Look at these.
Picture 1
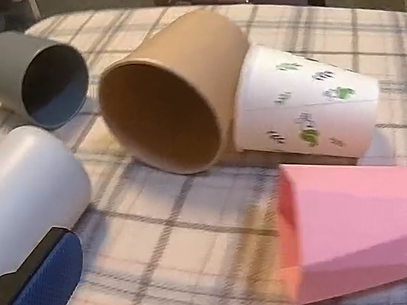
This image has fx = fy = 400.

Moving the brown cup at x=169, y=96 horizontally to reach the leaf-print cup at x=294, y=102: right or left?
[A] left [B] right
B
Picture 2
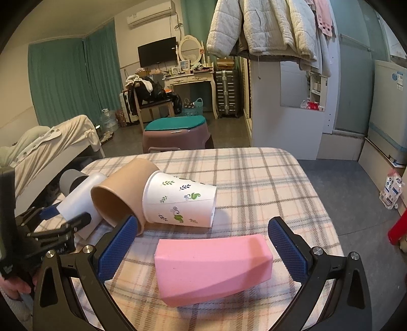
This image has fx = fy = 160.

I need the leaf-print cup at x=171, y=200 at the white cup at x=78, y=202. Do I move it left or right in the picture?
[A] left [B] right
A
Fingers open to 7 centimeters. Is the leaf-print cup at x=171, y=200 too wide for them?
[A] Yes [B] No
B
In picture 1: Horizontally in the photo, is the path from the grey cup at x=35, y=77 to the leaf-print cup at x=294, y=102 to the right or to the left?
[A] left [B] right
B
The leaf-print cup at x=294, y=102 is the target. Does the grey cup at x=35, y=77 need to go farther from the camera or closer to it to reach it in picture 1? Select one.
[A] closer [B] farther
A
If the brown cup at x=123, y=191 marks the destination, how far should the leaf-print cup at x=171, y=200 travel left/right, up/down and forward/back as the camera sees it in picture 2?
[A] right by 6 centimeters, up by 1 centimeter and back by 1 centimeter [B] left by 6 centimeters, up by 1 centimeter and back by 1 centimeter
B
